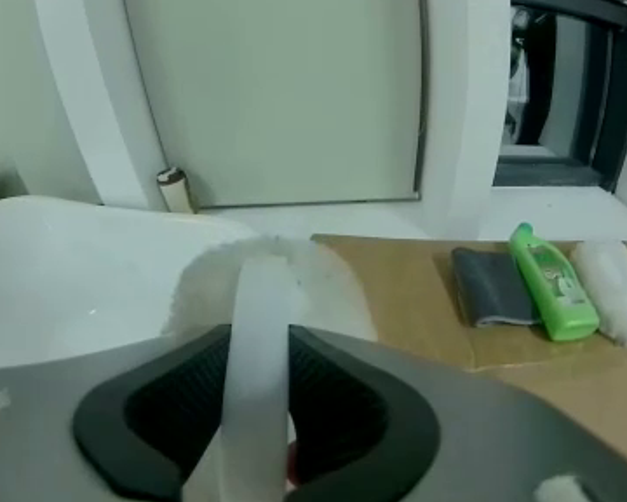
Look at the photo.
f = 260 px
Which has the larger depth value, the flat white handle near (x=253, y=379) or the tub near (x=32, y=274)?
the tub
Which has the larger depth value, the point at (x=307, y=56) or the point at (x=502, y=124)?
the point at (x=307, y=56)
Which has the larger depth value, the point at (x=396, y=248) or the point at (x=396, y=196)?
the point at (x=396, y=196)
